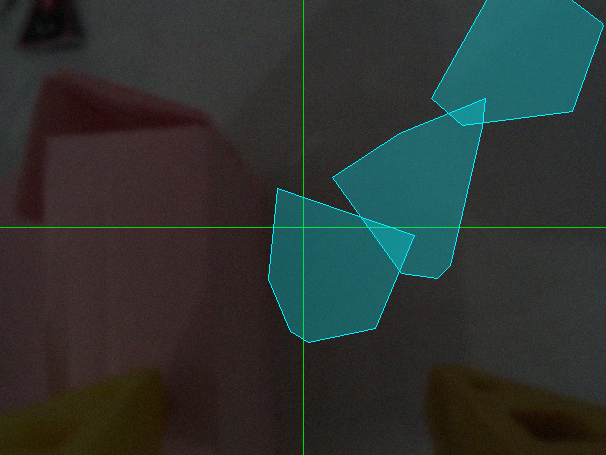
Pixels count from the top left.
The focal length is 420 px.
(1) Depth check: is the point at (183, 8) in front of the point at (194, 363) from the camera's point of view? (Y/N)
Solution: N
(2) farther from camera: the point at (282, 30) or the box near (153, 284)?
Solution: the point at (282, 30)
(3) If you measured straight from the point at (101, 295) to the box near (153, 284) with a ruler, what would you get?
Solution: 13 millimetres
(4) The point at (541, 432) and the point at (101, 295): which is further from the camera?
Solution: the point at (101, 295)
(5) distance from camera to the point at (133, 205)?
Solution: 97 millimetres
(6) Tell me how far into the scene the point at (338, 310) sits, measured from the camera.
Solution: 180 millimetres
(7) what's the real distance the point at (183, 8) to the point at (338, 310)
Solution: 181 millimetres
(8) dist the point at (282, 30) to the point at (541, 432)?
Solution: 186 millimetres
